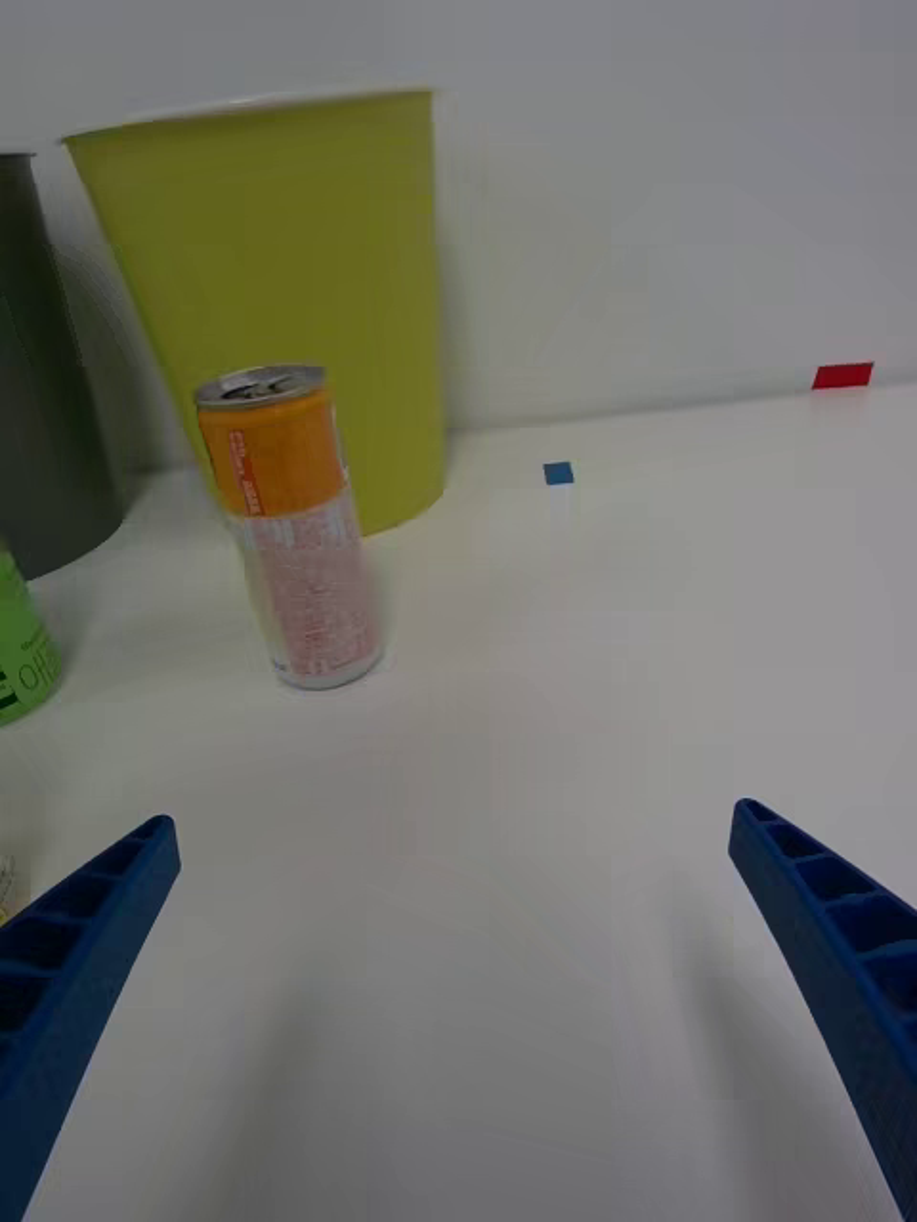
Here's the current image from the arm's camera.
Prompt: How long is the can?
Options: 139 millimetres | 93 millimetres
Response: 139 millimetres

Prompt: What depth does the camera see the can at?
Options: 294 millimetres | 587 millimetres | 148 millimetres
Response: 294 millimetres

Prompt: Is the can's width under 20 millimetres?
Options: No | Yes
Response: No

